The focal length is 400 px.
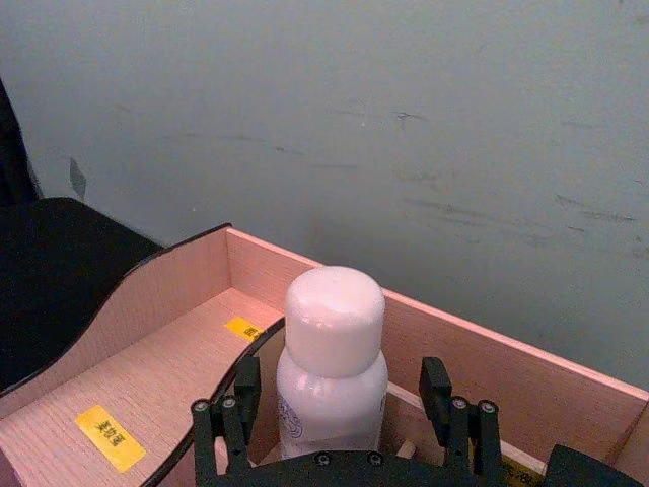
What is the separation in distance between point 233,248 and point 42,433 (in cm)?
16.1

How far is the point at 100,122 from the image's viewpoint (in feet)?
1.829

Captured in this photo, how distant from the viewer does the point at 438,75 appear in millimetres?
251

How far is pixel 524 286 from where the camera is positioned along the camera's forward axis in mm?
268

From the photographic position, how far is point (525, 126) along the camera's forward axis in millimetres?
231

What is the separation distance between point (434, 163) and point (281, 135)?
14.4 centimetres

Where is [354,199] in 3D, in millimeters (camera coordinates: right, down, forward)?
(27, -36, 330)

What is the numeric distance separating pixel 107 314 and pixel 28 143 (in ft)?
2.383

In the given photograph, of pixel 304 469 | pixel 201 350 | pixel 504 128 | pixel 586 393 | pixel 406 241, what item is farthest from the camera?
pixel 406 241

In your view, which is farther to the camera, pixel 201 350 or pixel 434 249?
pixel 434 249

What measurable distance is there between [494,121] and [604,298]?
127 millimetres

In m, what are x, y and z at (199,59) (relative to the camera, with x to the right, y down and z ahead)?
(-0.119, -0.178, 0.384)

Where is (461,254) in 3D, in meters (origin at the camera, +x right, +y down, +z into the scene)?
(0.101, 0.008, 0.288)

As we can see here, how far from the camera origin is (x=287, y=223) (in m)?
0.393

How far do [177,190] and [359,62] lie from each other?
0.997 ft

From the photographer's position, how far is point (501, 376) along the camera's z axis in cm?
20.4

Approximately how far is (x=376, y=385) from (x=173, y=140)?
40.8 cm

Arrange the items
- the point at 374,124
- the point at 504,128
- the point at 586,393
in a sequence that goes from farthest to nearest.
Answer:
the point at 374,124 → the point at 504,128 → the point at 586,393

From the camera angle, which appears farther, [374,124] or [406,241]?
[406,241]

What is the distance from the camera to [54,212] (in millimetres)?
671

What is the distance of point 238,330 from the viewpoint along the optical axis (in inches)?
11.23

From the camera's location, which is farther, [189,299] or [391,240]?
[391,240]

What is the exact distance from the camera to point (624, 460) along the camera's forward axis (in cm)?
17.1
